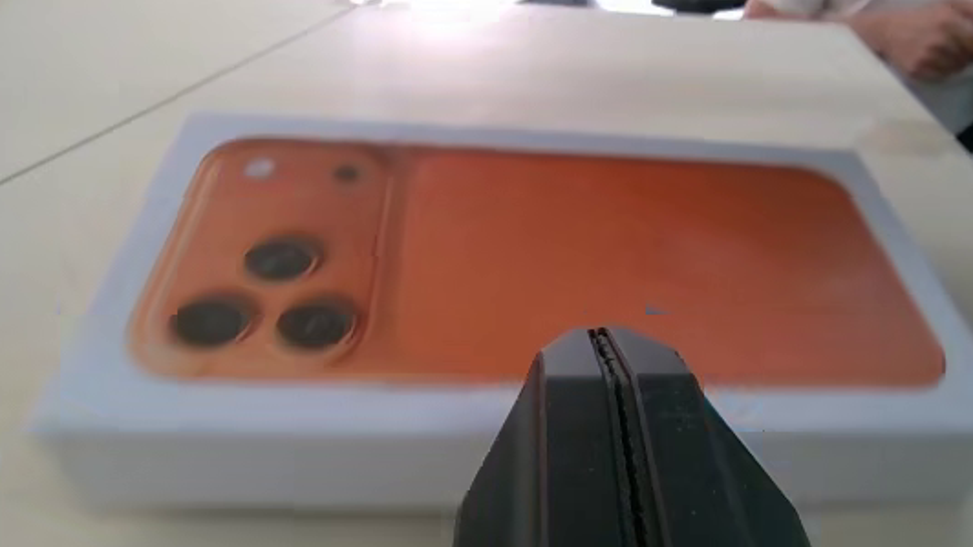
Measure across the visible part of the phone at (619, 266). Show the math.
Actual size ≈ 18.1 cm
Edge pixels: (159, 256), (894, 273)
Size in the image = √((894 - 159)² + (273 - 256)²) = 735 px
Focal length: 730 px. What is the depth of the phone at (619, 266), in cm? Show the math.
Distance = focal length × actual size / size in the image = 730 × 18.1 / 735 = 18.0 cm
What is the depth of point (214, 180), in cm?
18.7
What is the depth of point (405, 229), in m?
0.176
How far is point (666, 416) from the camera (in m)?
0.071
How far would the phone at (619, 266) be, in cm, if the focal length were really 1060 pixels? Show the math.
Distance = focal length × actual size / size in the image = 1060 × 18.1 / 735 = 26.1 cm
